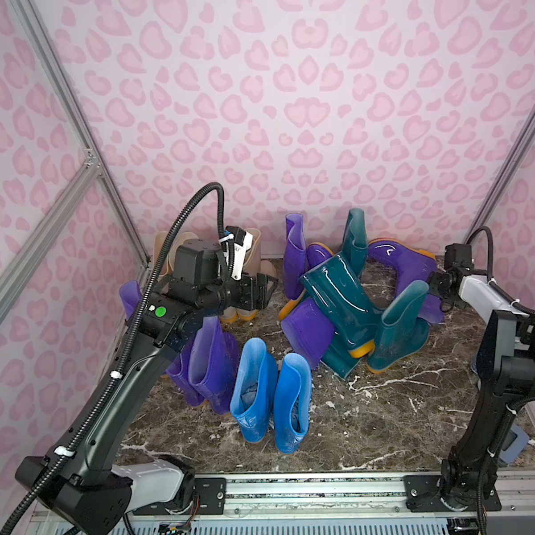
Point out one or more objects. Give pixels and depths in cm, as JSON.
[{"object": "blue rain boot upright", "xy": [251, 403], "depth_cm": 61.6}, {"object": "blue rain boot lying", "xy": [294, 381], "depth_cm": 66.6}, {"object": "purple rain boot lying", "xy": [299, 259], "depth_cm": 90.7}]
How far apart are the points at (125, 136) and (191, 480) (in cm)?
88.4
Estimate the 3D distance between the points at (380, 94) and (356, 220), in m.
0.329
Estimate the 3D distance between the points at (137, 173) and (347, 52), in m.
0.675
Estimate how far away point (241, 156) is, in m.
0.981
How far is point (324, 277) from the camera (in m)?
0.962
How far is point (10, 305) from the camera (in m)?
0.636
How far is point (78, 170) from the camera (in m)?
0.898
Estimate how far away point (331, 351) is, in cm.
96.5
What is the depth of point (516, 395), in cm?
56.7
